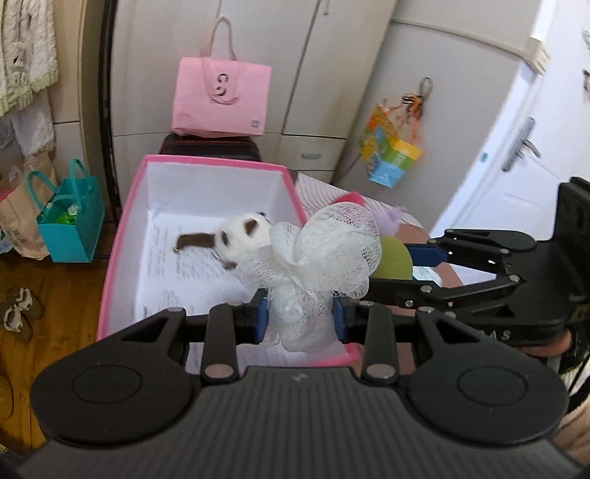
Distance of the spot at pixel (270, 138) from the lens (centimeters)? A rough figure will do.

113

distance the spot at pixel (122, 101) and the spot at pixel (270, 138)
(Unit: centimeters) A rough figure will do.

63

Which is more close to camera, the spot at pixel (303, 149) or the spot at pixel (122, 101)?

spot at pixel (122, 101)

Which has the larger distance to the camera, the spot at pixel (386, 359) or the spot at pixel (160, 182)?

spot at pixel (160, 182)

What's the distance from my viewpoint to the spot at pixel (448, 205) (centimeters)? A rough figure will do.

79

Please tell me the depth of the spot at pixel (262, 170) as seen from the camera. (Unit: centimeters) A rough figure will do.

39

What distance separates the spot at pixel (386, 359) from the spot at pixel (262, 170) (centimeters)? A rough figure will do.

35

